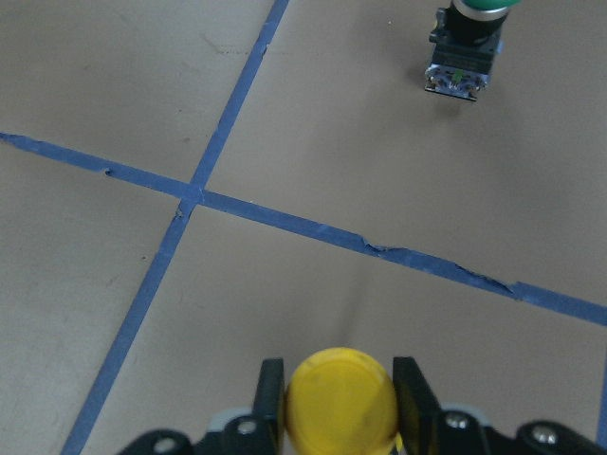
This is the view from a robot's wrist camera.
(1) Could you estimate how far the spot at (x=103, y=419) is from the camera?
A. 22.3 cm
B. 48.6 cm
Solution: A
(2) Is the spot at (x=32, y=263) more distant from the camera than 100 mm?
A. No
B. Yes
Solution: B
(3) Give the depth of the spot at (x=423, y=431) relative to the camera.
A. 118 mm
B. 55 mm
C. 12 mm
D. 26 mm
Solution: A
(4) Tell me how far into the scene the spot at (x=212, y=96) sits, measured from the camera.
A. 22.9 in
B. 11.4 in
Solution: B
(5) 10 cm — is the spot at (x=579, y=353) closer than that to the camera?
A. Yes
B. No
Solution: B
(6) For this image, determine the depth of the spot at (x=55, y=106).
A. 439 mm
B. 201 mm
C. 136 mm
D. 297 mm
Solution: D
